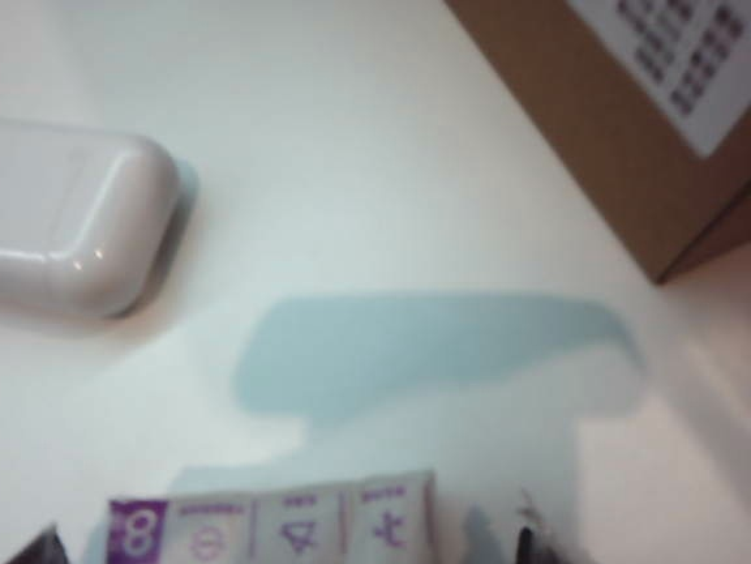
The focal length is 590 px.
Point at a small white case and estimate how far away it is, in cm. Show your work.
Position in the image: (44, 217)
Edge pixels: (35, 309), (62, 126)
Size in pixels = sqrt((62 - 35)^2 + (309 - 126)^2) = 185 px
Real size: about 4.0 cm
Distance = focal length * real size / size in pixels = 590 * 4.0 / 185 = 12.8 cm
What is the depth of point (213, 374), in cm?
12.8
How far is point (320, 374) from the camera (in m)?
0.126
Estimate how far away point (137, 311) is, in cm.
13.5
